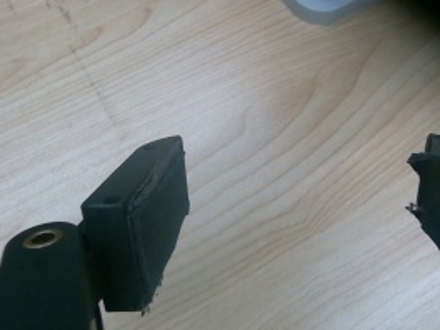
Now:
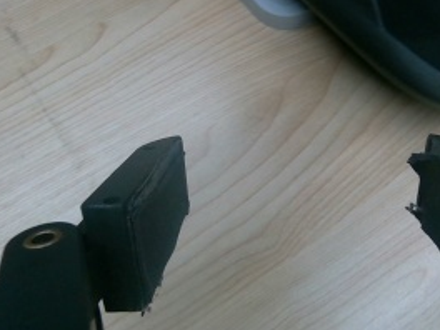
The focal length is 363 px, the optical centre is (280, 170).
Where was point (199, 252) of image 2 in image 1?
[233, 223]
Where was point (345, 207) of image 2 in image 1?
[371, 190]
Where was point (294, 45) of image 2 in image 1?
[326, 39]
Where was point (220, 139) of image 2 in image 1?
[256, 120]
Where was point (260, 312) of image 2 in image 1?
[289, 282]
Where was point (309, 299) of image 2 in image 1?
[335, 273]
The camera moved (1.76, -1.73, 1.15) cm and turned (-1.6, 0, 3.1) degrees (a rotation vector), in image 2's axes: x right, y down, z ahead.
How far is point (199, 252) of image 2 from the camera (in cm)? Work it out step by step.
Match in image 1: (233, 223)
Lens distortion: small
With the camera's turn undone = (233, 223) rotated by (1.6, 0, -3.1) degrees = (236, 215)
Parallax in x = 236 - 199 = 37 px
Pixels from centre = 236 - 280 = -44 px
Depth = (focal length × move right - pixels from centre × move ahead) / parallax = (363 × 1.76 - (-44) × 1.15) / 37 = (638.88 - (-50.6)) / 37 = 689.48 / 37 = 18.6 cm
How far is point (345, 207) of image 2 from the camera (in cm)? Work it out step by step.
Match in image 1: (371, 190)
Lens distortion: small
With the camera's turn undone = (371, 190) rotated by (1.6, 0, -3.1) degrees = (372, 175)
Parallax in y = 175 - 207 = -32 px
Pixels from centre = 175 - 170 = 5 px
Depth = (focal length × move down - pixels from centre × move ahead) / parallax = (363 × (-1.73) - 5 × 1.15) / (-32) = (-627.99 - 5.75) / (-32) = -633.74 / (-32) = 19.8 cm
